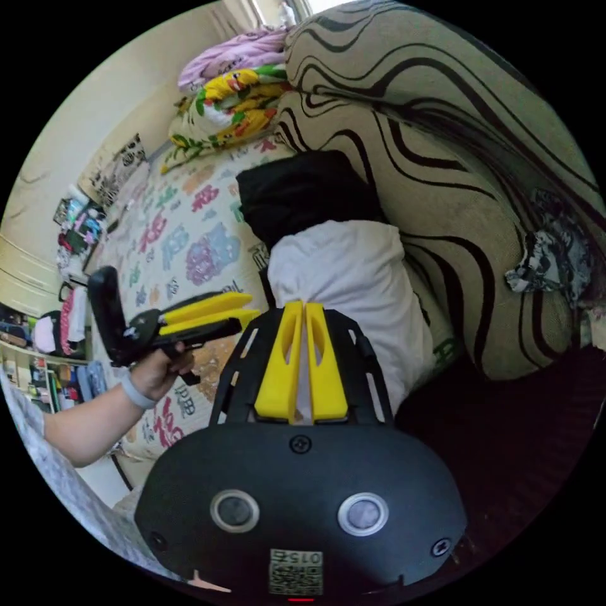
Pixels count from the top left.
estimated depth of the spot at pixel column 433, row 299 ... 0.290 meters
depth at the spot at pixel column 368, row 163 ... 0.240 meters
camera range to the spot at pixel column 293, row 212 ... 0.290 meters
